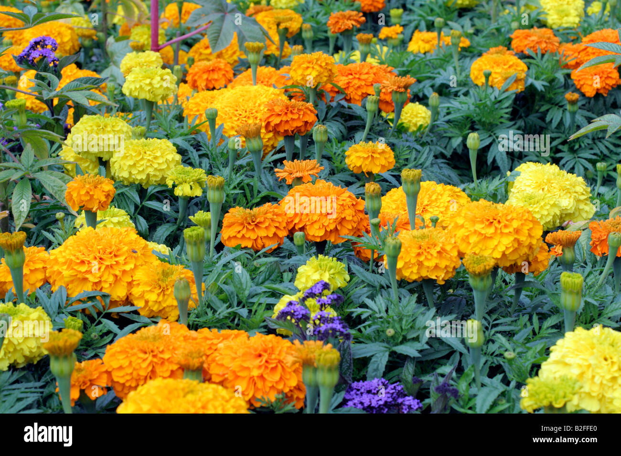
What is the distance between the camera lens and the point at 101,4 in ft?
15.3

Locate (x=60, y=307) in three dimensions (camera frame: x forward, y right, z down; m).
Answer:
(2.24, -0.85, 0.27)

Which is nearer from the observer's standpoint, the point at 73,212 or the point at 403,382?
the point at 403,382

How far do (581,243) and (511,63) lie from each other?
4.76 ft

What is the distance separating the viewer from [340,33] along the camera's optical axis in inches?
167

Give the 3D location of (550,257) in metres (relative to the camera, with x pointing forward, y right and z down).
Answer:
(2.48, 0.90, 0.11)

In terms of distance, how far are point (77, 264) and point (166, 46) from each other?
2353 mm

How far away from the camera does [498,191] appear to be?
10.3 feet

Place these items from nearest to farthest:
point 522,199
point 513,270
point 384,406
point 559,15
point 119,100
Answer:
point 384,406 → point 513,270 → point 522,199 → point 119,100 → point 559,15

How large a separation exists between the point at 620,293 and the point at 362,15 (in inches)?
121

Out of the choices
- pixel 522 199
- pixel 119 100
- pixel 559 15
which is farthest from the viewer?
pixel 559 15

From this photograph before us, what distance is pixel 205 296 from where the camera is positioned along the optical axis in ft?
7.53

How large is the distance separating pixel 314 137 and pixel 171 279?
982 mm

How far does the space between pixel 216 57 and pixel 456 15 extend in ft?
6.38

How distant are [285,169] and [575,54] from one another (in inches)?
84.5

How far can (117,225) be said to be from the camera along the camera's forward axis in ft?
8.75

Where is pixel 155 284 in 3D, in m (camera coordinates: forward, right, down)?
(2.25, -0.53, 0.19)

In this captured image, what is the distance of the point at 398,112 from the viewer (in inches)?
129

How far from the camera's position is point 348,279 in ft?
7.55

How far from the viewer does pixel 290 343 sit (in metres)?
1.93

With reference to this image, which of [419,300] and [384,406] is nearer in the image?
[384,406]

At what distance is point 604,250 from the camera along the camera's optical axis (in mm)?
2375

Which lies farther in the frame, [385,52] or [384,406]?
[385,52]
